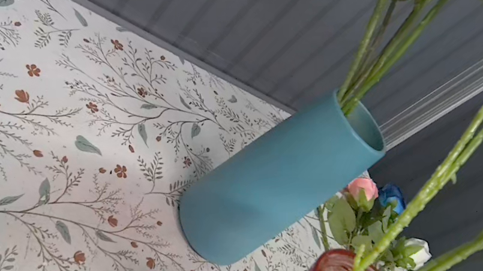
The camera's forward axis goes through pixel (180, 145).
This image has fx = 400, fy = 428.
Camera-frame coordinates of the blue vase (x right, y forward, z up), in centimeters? (9.1, 37.4, -2.3)
